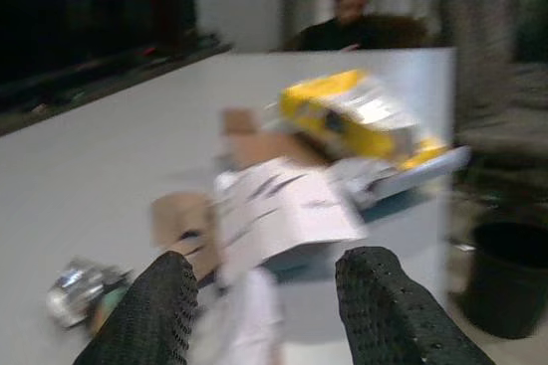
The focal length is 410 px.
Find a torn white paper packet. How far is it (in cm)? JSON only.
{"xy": [281, 206], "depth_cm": 28.8}
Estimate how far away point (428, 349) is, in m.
0.062
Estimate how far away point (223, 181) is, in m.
0.351
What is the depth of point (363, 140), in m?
0.389
